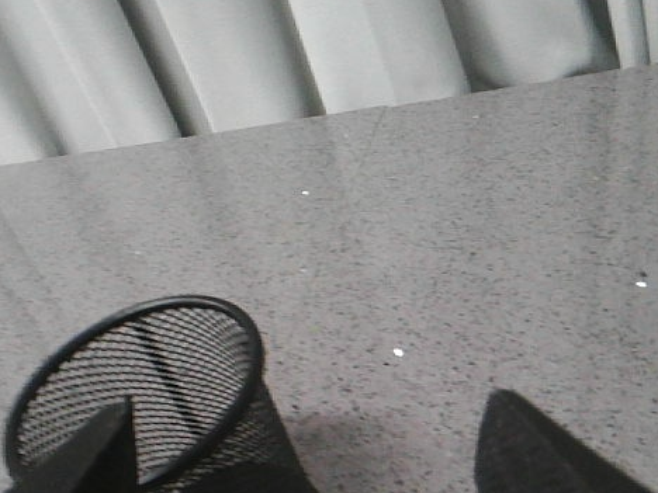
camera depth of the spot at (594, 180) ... 0.434 metres.
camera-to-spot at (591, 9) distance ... 0.591 metres.
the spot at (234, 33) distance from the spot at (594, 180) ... 0.348 metres.
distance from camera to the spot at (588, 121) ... 0.496 metres.
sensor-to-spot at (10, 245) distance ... 0.596 metres.
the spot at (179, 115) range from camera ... 0.711 metres.
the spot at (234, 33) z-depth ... 0.624 metres.
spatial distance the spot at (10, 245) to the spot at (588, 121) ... 0.479 metres.
